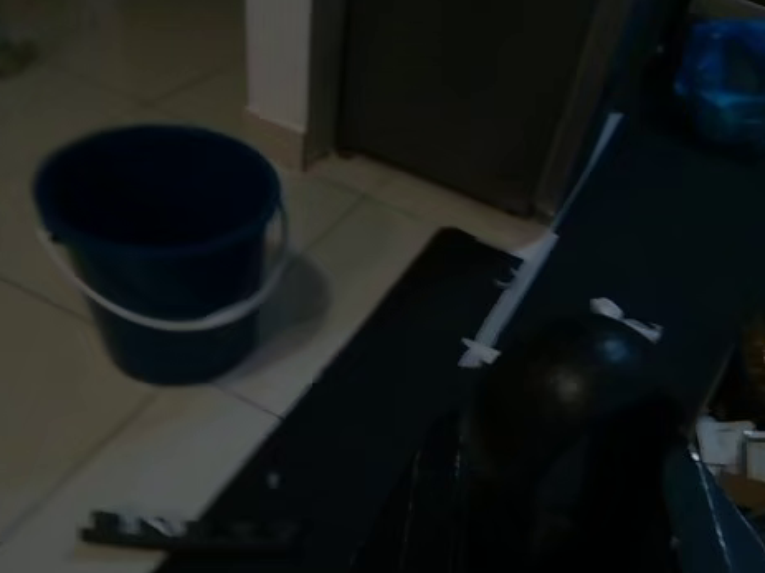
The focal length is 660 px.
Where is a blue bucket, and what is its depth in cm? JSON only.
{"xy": [161, 212], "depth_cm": 88.2}
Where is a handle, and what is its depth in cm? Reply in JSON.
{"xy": [237, 311], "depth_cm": 79.0}
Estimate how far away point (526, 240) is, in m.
1.207
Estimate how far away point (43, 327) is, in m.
0.865
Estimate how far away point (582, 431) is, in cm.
7.7
